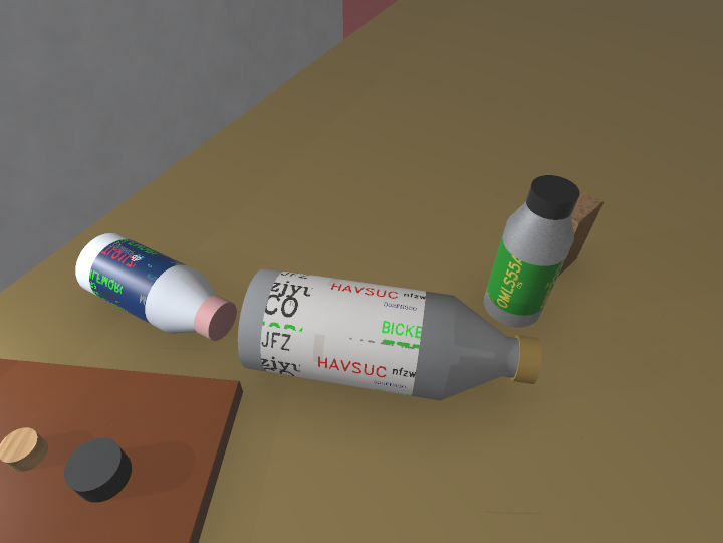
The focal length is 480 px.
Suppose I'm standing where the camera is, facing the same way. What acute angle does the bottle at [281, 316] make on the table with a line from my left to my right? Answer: 10°
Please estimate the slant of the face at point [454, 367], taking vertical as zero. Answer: 29°
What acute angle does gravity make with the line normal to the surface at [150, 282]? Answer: 22°
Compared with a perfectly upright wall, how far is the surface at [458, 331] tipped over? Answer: 57°
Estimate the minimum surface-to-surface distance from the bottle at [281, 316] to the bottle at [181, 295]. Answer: 22 mm
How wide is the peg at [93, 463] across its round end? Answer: 29 mm
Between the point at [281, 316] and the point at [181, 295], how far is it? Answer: 86 mm
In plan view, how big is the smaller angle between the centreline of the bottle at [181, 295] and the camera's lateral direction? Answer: 29°
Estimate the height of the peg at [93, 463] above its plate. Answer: 18 mm
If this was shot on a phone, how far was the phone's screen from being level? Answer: 43°
